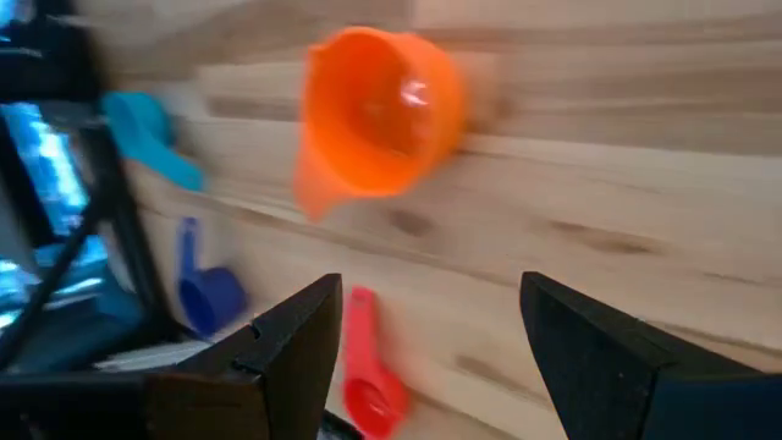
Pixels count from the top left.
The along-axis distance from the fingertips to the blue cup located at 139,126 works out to 11.7 inches.
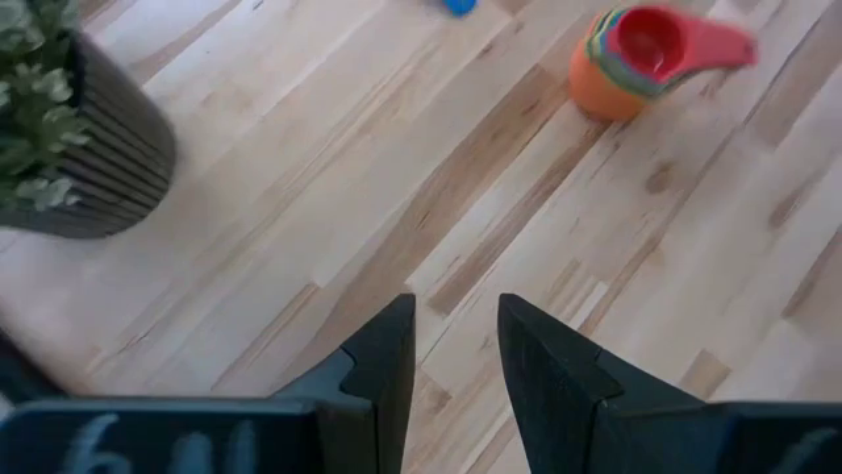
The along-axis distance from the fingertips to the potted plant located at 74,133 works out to 4.0 inches.
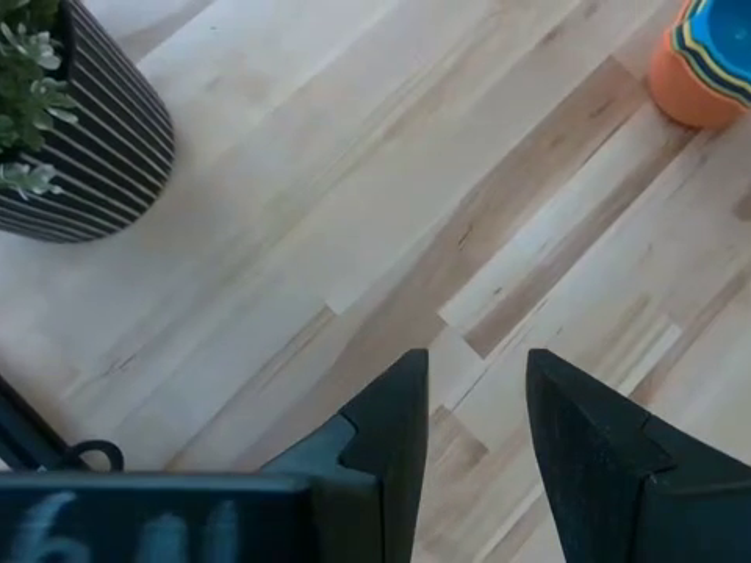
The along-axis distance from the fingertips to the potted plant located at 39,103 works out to 4.1 inches.
